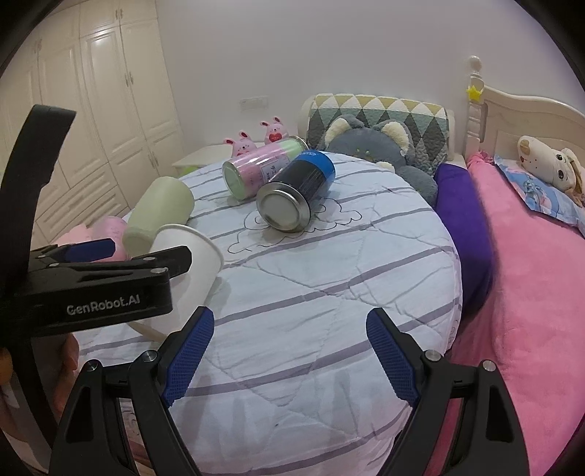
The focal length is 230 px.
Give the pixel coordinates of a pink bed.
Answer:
[530,293]

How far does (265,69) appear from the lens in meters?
1.026

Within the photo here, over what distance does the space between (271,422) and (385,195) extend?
0.292 meters

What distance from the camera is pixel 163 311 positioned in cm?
8.4

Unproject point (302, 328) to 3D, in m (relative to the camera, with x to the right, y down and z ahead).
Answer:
(0.011, 0.058, 0.162)

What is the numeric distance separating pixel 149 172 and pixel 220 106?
0.853 meters

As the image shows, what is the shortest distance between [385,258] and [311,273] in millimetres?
73

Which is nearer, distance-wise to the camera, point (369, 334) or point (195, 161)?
point (369, 334)

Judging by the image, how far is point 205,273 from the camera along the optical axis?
0.174 meters

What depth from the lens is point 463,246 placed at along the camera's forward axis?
39.0 centimetres

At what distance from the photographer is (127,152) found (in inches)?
54.28

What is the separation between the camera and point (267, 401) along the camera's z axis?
0.400 ft

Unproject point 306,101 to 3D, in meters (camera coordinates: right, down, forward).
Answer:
(0.094, -0.759, 0.969)

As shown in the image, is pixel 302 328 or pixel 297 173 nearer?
pixel 302 328

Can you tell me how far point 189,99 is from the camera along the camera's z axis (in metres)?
1.445

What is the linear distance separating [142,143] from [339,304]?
205.3cm

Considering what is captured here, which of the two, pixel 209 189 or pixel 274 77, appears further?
pixel 274 77

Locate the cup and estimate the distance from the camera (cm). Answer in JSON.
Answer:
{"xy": [196, 256], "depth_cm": 17.1}

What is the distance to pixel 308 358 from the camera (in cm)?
14.3
